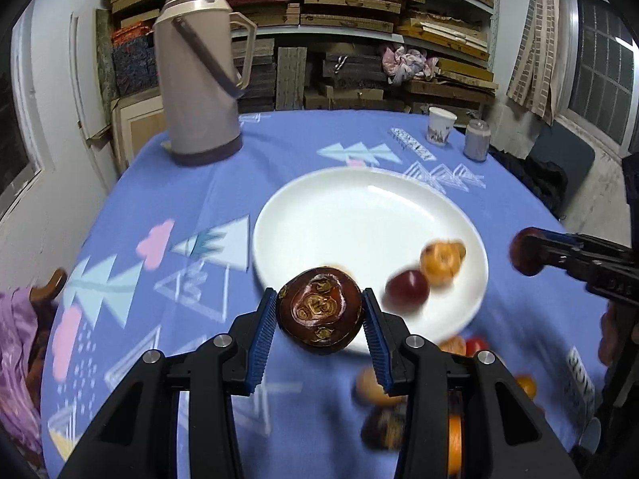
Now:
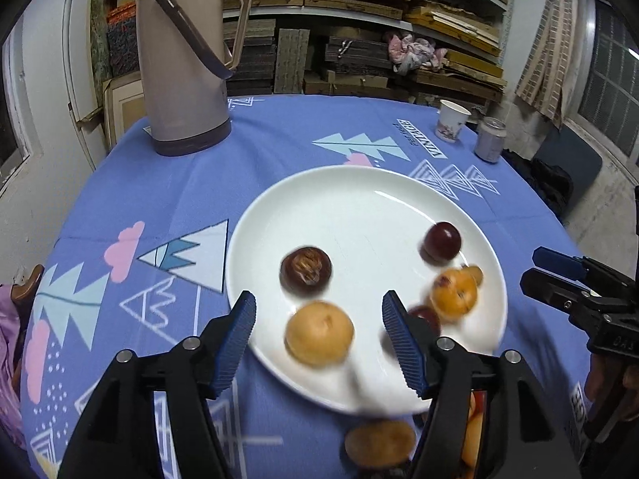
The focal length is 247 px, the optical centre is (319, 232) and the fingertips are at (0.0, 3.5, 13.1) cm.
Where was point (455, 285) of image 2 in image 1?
[439, 253]
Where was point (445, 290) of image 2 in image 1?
[431, 258]
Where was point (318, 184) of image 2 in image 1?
[324, 184]
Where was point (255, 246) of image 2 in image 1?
[273, 232]
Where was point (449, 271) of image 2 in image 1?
[434, 244]
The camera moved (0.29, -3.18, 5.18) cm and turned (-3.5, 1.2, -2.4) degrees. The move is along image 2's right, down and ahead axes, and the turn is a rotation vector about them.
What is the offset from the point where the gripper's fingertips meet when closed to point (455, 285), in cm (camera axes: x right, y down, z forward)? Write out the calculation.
Match in image 1: (439, 253)
Lens distortion: too large to triangulate
Depth: about 17.4 cm
Right of the camera: about 10.9 cm
Down from the camera: about 4.3 cm
From the fingertips = (right, down, depth) - fingertips = (10.9, 4.3, 17.4) - (0.0, 3.5, 13.1) = (10.9, 0.8, 4.3) cm
Is that point where the fingertips would close? no
